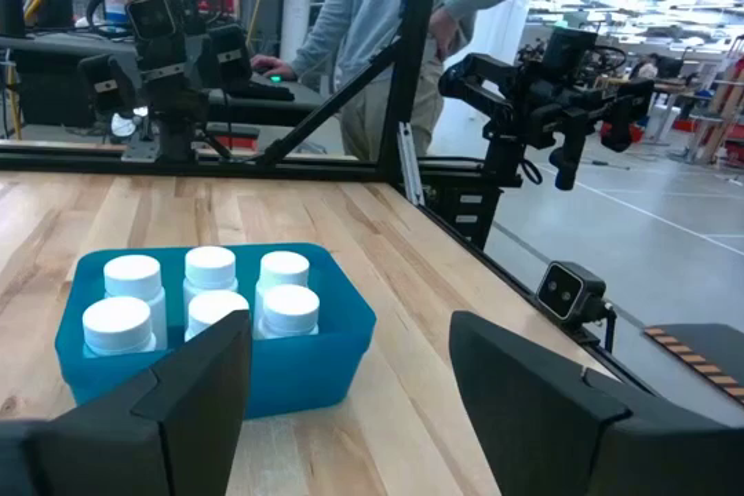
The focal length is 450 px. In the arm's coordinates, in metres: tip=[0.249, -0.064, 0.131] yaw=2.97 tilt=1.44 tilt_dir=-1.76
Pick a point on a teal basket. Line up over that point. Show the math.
Teal basket: pixel (303, 367)
Spot straight below the gripper: below the picture
Gap right in the picture: about 0.002 m
Gap up in the picture: about 0.154 m
Picture right, in the arm's axes = (cos(yaw), sin(yaw)) = (cos(2.97), sin(2.97)) = (-0.985, 0.171)
Picture up, in the arm's axes = (-sin(yaw), cos(yaw)) = (-0.171, -0.985)
Move = gap right * picture right + gap up * picture up = 0.002 * (-0.985, 0.171) + 0.154 * (-0.171, -0.985) = (-0.028, -0.151) m
New position = tip + move = (0.249, -0.064) + (-0.028, -0.151) = (0.221, -0.215) m
Distance to move = sqrt((-0.028)^2 + (-0.151)^2) = 0.154 m
Lined up already (within 0.02 m)? 0.154 >= 0.02, so no
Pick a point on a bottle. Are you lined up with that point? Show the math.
Bottle: pixel (132, 270)
Spot straight below the gripper: below the picture
Gap right in the picture: about -0.124 m
Gap up in the picture: about 0.183 m
Picture right, in the arm's axes = (cos(yaw), sin(yaw)) = (cos(2.97), sin(2.97)) = (-0.985, 0.171)
Picture up, in the arm's axes = (-sin(yaw), cos(yaw)) = (-0.171, -0.985)
Move = gap right * picture right + gap up * picture up = -0.124 * (-0.985, 0.171) + 0.183 * (-0.171, -0.985) = (0.091, -0.201) m
New position = tip + move = (0.249, -0.064) + (0.091, -0.201) = (0.340, -0.265) m
Distance to move = sqrt(0.091^2 + (-0.201)^2) = 0.221 m
Lined up (within 0.02 m)? 0.221 >= 0.02, so no
